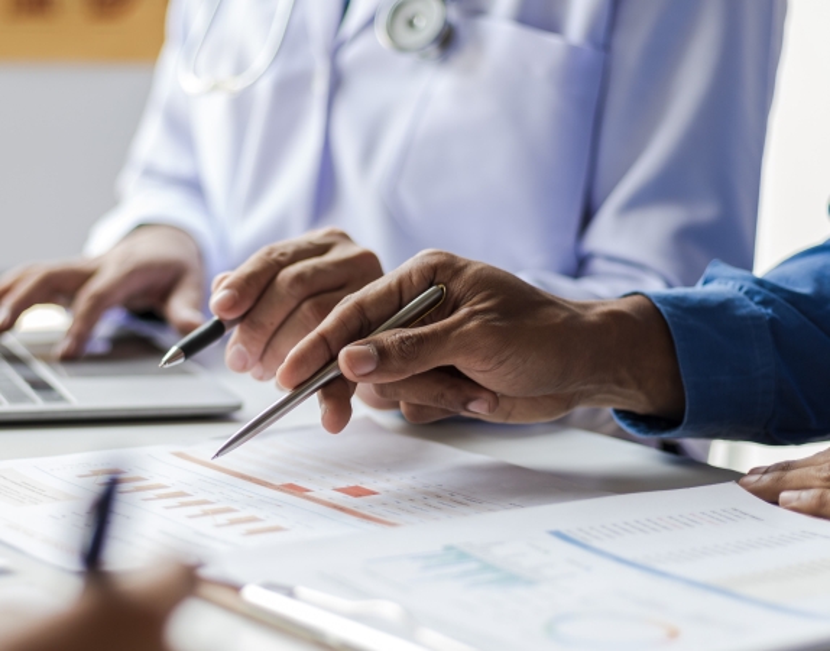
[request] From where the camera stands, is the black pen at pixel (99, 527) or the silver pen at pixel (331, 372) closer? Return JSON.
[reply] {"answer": "black pen"}
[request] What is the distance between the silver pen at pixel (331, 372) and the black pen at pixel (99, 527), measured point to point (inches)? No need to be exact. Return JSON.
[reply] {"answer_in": 5}
